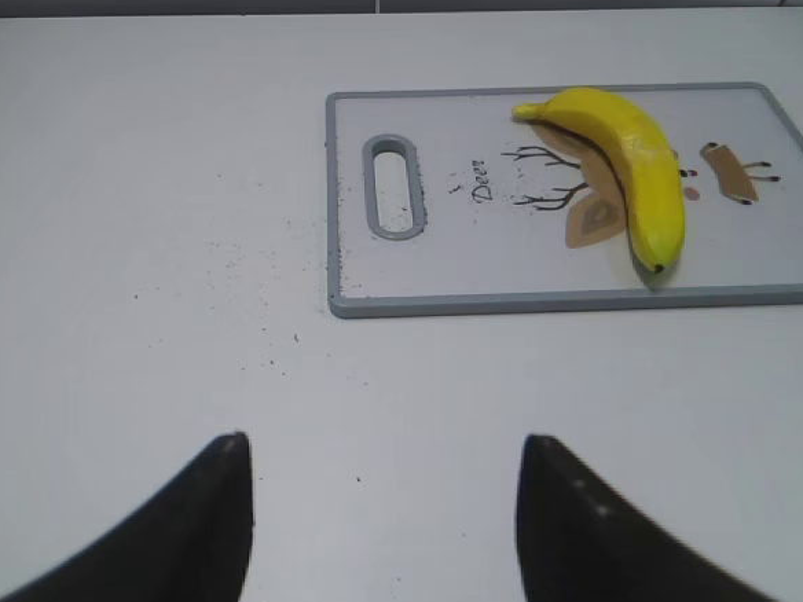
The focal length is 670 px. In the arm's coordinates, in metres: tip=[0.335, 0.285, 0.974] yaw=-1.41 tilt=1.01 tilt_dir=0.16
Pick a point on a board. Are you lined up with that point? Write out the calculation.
Board: at (337, 202)
Where the gripper would land if lowered vertically: below the image
Gap right in the image ≈ -0.029 m
Gap up in the image ≈ 0.303 m
Image right, in the arm's axes = (cos(yaw), sin(yaw)) = (cos(-1.41), sin(-1.41)) = (0.160, -0.987)
Image up, in the arm's axes = (-sin(yaw), cos(yaw)) = (0.987, 0.160)
Move = gap right · image right + gap up · image up = -0.029 · (0.160, -0.987) + 0.303 · (0.987, 0.160) = (0.294, 0.077) m
New position = tip + move = (0.335, 0.285) + (0.294, 0.077) = (0.629, 0.362) m
Length of the move = √(0.294² + 0.077²) = 0.304 m
Lined up (within 0.02 m)? 0.304 ≥ 0.02, so no
